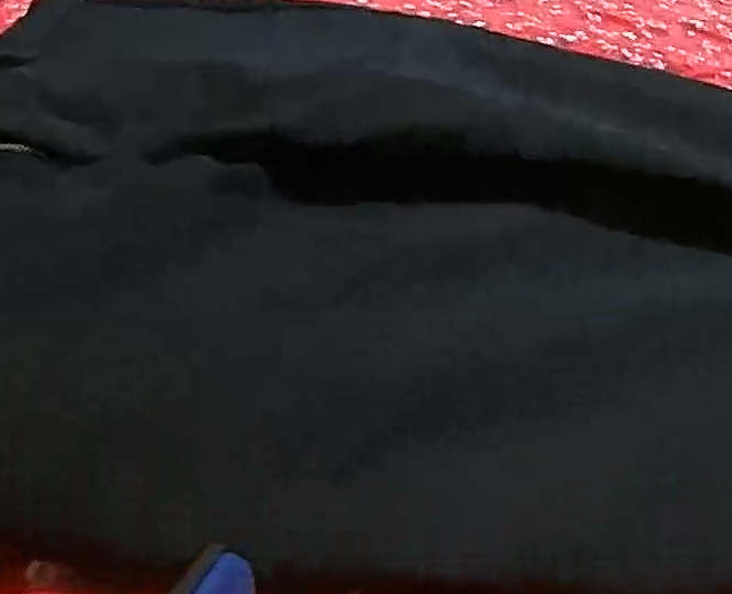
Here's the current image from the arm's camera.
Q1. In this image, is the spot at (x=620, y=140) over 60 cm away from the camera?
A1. no

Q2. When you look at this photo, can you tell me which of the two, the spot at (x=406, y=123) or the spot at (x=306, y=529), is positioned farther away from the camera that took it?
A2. the spot at (x=406, y=123)

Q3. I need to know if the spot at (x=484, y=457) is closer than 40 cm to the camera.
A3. yes

